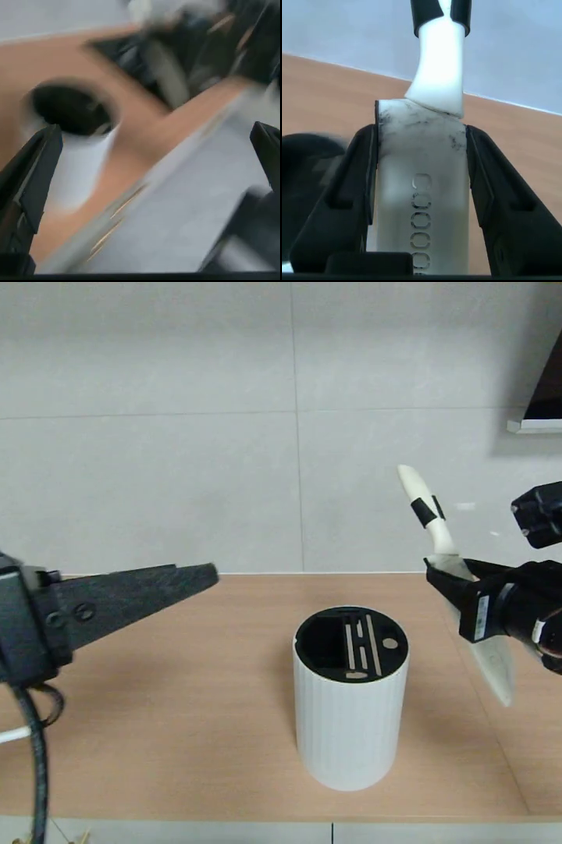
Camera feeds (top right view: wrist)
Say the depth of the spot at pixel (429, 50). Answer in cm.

Around 13.9 centimetres

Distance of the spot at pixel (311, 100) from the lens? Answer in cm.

Around 69.9 centimetres

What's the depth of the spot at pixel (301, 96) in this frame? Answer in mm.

Around 707 millimetres

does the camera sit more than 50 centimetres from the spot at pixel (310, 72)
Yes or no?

Yes

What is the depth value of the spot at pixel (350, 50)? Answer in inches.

Around 28.2 inches

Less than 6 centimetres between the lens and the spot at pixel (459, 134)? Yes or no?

No

